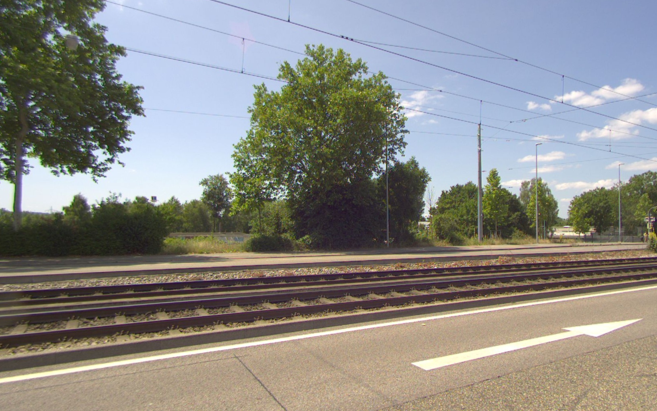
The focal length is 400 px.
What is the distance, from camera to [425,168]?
35.2 meters

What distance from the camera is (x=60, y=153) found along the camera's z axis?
2322 centimetres

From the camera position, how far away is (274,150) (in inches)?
1083

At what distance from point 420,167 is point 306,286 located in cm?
2704

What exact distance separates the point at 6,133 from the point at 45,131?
10.6 feet

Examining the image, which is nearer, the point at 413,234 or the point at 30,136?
the point at 30,136

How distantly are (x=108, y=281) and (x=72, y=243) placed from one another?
43.8 feet

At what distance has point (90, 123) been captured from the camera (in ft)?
74.1

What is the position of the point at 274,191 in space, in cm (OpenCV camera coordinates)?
(-440, -107, 3277)

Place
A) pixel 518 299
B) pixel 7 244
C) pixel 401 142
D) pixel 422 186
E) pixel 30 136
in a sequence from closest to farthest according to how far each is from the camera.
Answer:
pixel 518 299 < pixel 7 244 < pixel 30 136 < pixel 401 142 < pixel 422 186

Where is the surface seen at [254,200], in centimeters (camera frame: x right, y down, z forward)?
(-513, -32, 2789)

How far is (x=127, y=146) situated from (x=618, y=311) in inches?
931

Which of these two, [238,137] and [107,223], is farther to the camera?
[238,137]

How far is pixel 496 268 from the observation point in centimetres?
1434

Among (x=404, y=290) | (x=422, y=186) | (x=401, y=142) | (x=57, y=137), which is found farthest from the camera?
(x=422, y=186)

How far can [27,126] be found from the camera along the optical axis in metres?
21.9

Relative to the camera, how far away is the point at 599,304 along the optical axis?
24.0 ft

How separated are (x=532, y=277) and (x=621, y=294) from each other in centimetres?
407

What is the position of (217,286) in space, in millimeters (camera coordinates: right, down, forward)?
(-2616, 1840, 9331)

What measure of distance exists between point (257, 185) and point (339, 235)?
7.25 metres

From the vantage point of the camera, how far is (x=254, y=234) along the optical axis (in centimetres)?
2751

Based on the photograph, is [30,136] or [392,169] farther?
[392,169]

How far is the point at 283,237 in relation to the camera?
2857 centimetres
